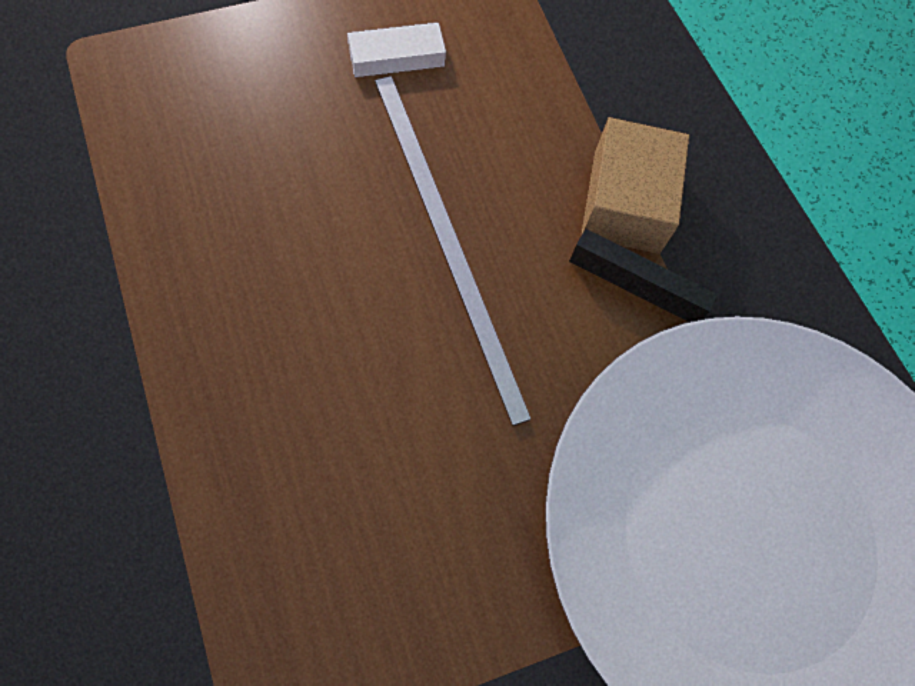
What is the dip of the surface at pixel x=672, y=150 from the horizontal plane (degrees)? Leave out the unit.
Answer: 0
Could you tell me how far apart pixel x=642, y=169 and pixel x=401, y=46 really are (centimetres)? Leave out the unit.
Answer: 20
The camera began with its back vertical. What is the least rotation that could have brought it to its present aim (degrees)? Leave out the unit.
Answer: 68
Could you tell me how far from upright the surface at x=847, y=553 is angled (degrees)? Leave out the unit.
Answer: 90
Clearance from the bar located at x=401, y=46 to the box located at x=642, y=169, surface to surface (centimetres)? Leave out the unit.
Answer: 13
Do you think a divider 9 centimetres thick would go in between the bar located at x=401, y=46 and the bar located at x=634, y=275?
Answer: Yes
